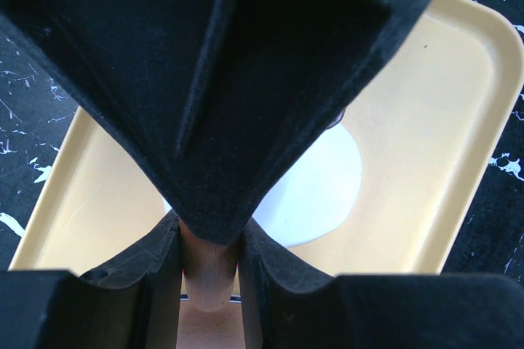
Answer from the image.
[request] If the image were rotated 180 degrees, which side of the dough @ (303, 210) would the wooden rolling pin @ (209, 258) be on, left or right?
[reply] right
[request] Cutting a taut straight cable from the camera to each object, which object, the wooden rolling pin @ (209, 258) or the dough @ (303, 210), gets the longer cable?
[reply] the dough
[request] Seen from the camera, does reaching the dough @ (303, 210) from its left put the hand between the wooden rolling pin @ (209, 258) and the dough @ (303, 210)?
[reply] yes
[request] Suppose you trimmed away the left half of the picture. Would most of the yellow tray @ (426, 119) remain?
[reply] yes
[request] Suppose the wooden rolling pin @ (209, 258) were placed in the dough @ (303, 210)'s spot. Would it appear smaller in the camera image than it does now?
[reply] yes
